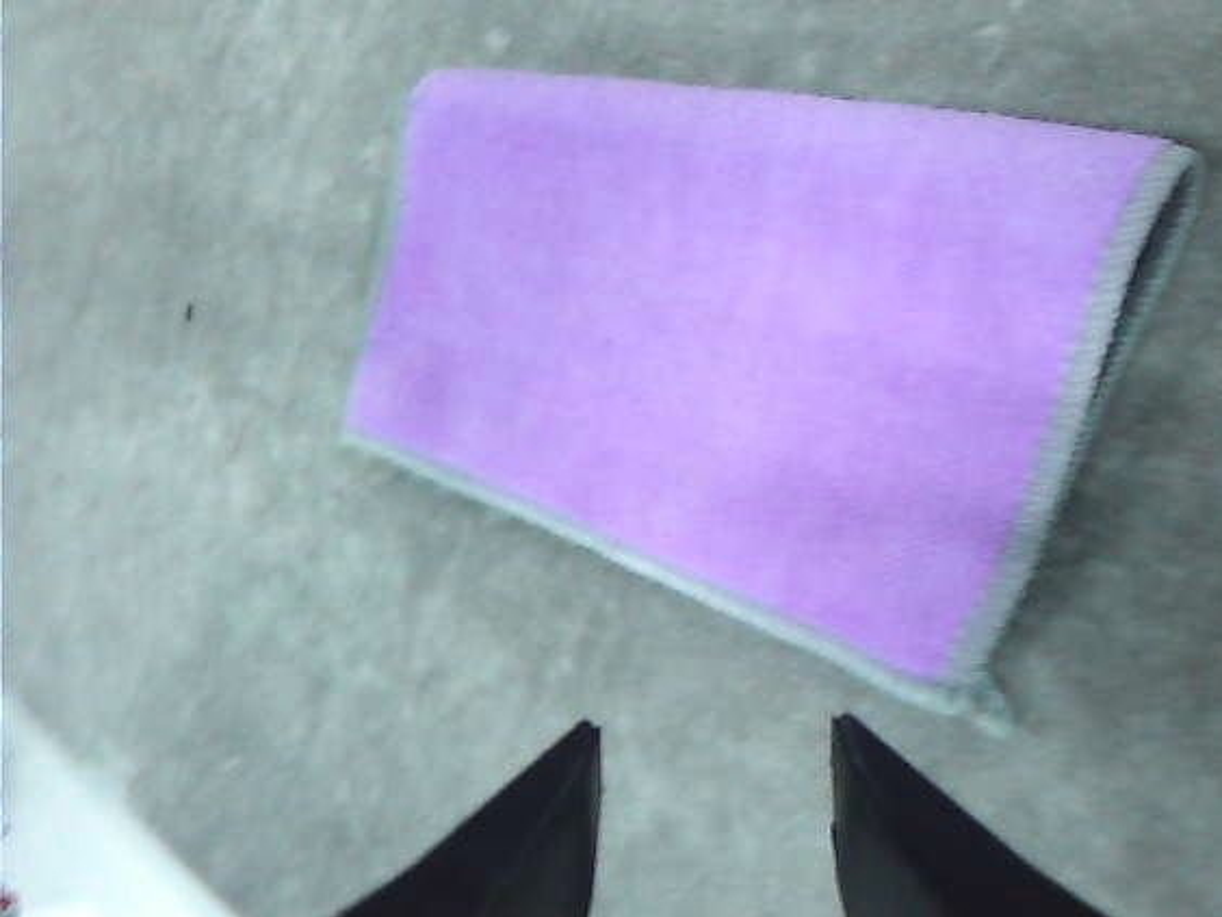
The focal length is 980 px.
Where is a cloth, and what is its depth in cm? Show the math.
Position in the image: (759, 350)
Edges: (647, 576), (821, 97)
Apparent span = √((821 − 647)² + (576 − 97)²) = 510 px
Physical span ≈ 12.5 cm
Depth = focal length × physical span ÷ apparent span = 980 × 12.5 ÷ 510 = 24.0 cm
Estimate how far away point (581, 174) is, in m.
0.272
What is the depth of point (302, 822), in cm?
31.8
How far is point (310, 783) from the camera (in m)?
0.319
